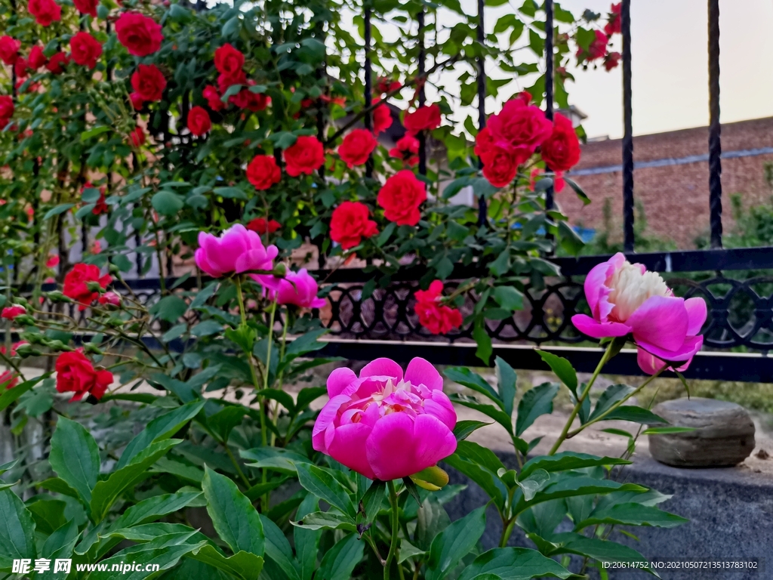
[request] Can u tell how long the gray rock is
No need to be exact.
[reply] roughly 15 centimeters
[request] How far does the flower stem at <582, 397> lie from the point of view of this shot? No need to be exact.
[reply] roughly 69 centimeters
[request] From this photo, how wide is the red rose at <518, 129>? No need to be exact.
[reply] roughly 9 centimeters
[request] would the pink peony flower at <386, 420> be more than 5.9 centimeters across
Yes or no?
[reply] yes
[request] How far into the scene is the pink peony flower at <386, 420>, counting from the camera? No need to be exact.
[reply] roughly 47 centimeters
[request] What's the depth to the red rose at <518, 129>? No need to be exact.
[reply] roughly 102 centimeters
